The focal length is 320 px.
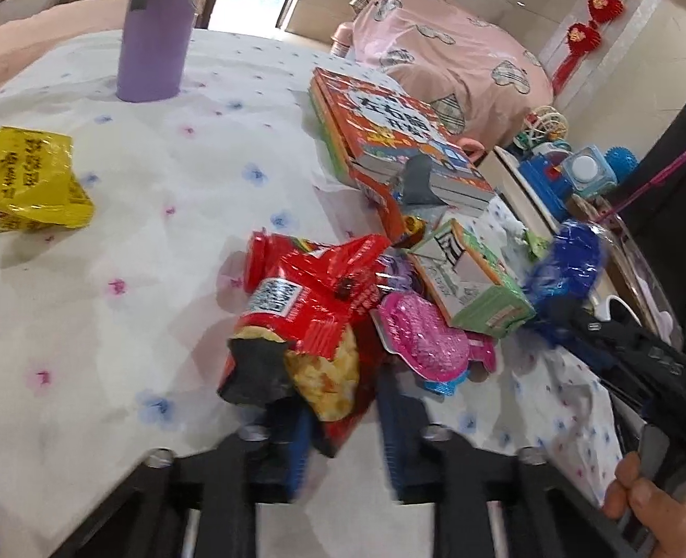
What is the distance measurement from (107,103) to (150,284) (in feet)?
0.64

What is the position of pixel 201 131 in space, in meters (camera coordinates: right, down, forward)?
(-0.104, -0.110, 0.204)

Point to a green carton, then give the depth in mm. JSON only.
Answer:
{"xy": [473, 278], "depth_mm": 142}

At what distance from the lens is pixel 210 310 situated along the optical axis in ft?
0.44

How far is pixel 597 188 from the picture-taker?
947mm

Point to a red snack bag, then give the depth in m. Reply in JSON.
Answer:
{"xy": [306, 309], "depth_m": 0.096}

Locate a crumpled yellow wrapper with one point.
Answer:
(32, 181)

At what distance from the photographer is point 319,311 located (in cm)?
9.7

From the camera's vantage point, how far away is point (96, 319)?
10.8cm

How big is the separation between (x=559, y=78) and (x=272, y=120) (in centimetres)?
168.9

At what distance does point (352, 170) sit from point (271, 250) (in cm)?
10.1

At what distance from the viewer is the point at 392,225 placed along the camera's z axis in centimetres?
19.9

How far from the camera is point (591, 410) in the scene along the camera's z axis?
200 mm

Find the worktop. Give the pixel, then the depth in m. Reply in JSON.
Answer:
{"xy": [97, 314], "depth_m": 0.109}

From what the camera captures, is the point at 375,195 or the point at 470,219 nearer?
the point at 375,195

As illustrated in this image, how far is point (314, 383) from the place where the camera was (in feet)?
0.30

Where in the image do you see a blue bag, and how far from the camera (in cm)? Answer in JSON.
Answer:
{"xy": [567, 267], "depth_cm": 19.9}

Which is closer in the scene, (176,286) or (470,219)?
(176,286)

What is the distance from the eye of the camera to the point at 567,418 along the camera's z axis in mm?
187

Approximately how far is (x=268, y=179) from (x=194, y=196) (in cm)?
5.2

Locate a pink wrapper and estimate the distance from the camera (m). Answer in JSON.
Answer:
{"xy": [424, 338], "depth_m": 0.130}

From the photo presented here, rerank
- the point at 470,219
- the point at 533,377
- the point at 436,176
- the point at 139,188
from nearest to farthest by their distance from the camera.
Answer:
1. the point at 139,188
2. the point at 533,377
3. the point at 436,176
4. the point at 470,219

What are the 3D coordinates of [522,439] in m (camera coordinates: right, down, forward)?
(0.113, 0.099, 0.161)
